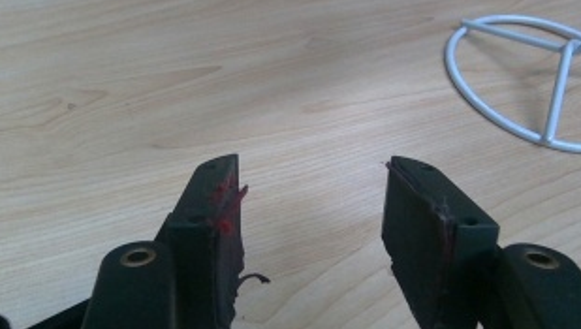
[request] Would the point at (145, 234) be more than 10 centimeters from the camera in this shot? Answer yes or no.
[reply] yes
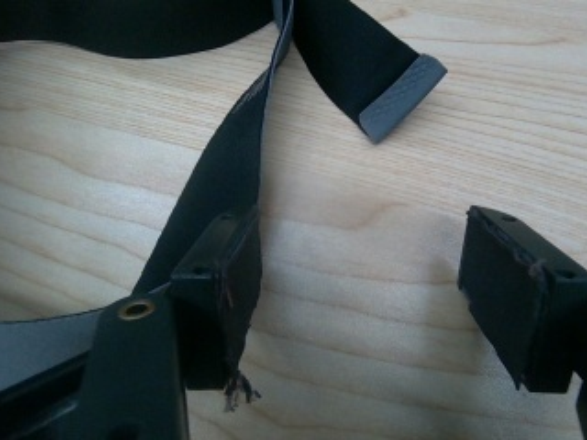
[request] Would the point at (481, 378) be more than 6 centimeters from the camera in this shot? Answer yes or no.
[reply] yes
